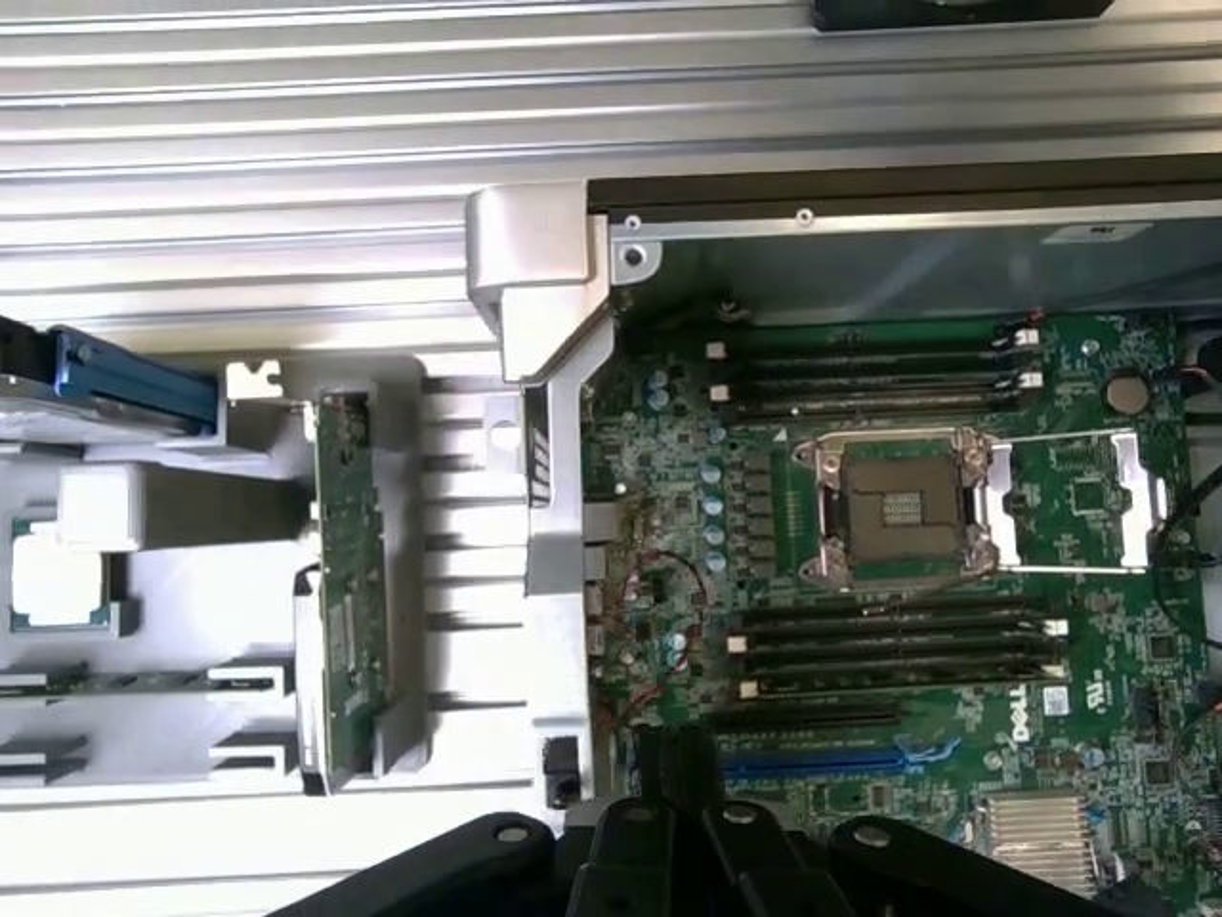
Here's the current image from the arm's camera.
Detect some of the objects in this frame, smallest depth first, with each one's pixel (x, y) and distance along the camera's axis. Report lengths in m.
- black plastic part: [487, 864], 0.094 m
- black plastic part: [560, 763], 0.207 m
- green circuit board: [354, 612], 0.323 m
- silver heatsink: [1045, 835], 0.347 m
- black plastic part: [1144, 700], 0.352 m
- black plastic part: [760, 717], 0.353 m
- black plastic part: [976, 604], 0.355 m
- green motherboard: [898, 570], 0.358 m
- computer processor chip: [896, 509], 0.360 m
- green circuit board: [720, 522], 0.360 m

